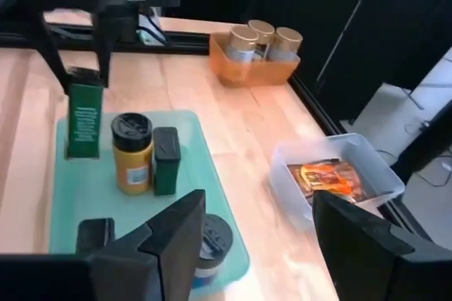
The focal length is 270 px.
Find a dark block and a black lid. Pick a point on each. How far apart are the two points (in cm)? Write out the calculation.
Dark block: pixel (166, 160), depth: about 32.3 cm
Black lid: pixel (131, 130), depth: about 30.3 cm
Offset across the image: about 4.9 cm
Depth offset = 32.3 - 30.3 = 2.0 cm
Distance = sqrt(offset across the image^2 + depth offset^2) = sqrt(4.9^2 + 2.0^2) = 5.3 cm
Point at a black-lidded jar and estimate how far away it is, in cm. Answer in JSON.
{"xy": [213, 239], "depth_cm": 23.8}
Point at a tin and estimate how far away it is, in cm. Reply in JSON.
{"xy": [84, 121], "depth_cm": 25.2}
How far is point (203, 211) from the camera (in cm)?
10.0
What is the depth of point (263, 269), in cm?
34.8
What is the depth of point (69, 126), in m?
0.25
